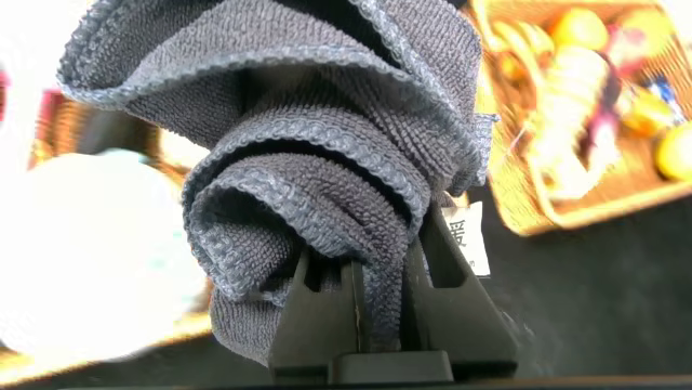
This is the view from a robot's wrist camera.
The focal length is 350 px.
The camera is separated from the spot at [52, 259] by 0.206 meters.
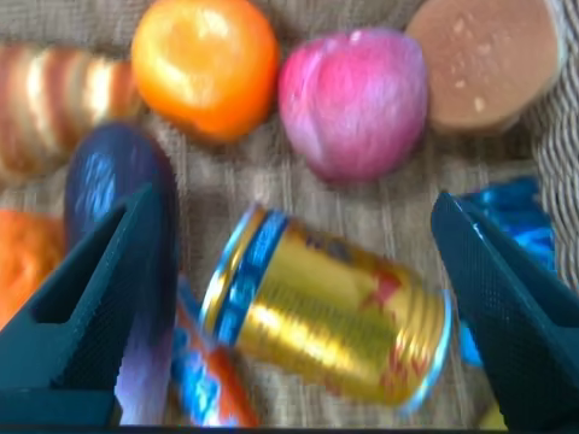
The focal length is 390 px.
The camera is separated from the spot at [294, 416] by 0.200 meters.
